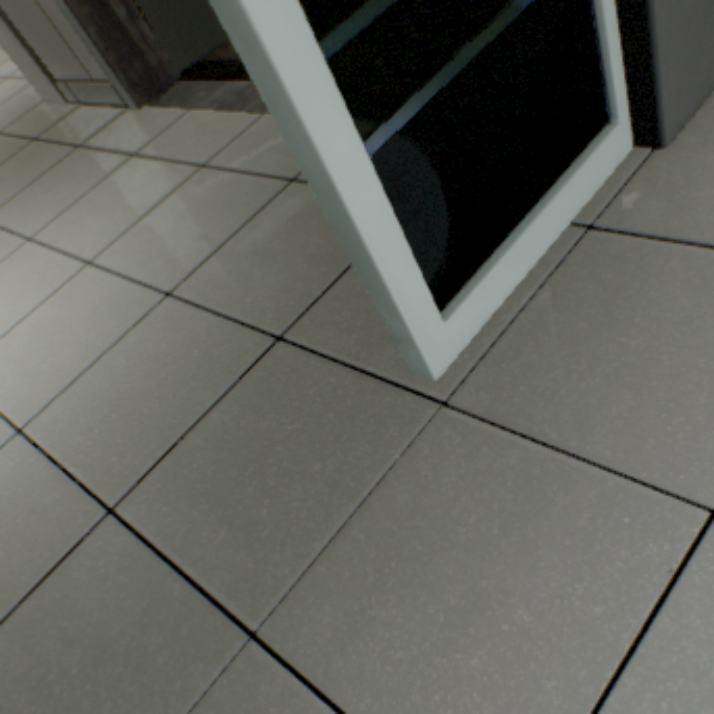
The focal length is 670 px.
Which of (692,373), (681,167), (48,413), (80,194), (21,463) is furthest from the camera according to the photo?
(80,194)

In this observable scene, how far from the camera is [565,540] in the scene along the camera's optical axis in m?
0.89

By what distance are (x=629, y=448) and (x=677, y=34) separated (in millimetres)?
883

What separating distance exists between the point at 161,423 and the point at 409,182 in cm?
77

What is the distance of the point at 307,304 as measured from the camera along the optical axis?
5.22ft

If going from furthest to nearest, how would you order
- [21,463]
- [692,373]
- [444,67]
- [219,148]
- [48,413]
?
[219,148], [48,413], [21,463], [444,67], [692,373]

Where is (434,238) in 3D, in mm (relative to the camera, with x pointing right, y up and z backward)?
(140, 196, -1176)

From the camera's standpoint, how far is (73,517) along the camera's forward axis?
1.41m

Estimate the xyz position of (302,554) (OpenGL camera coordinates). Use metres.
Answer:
(-0.09, -0.33, -1.08)

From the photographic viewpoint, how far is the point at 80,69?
3.36 metres

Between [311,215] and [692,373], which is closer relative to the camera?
[692,373]

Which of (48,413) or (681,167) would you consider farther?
(48,413)

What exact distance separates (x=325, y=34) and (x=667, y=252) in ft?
2.29

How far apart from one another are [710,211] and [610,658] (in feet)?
2.90

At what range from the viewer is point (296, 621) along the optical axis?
994 millimetres

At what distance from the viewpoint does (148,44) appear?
3112mm

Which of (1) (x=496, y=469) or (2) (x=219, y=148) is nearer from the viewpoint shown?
(1) (x=496, y=469)

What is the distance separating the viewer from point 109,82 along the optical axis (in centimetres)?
324

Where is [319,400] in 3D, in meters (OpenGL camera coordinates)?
(-0.07, -0.09, -1.33)

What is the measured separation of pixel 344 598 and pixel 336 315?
70cm

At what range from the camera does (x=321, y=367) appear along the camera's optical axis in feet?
4.61

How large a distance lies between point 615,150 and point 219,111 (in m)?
1.74

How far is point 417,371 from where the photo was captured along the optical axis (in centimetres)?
125
